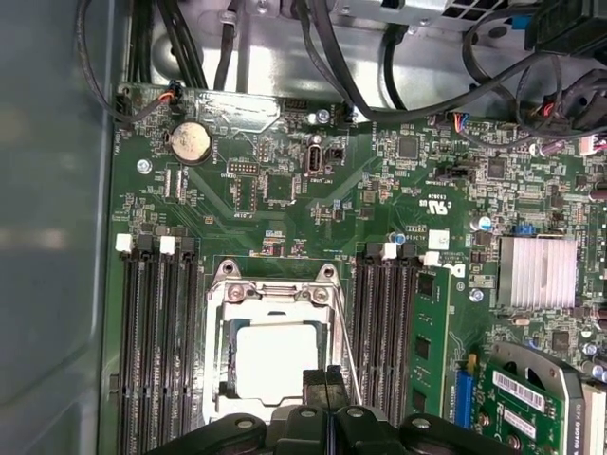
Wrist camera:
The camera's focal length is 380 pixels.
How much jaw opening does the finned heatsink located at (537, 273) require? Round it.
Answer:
approx. 0.05m
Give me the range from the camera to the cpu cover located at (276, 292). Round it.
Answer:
approx. 0.20m
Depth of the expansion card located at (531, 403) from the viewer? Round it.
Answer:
approx. 0.17m
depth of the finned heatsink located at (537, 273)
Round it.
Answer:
approx. 0.22m
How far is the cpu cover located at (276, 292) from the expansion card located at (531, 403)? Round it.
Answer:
approx. 0.13m
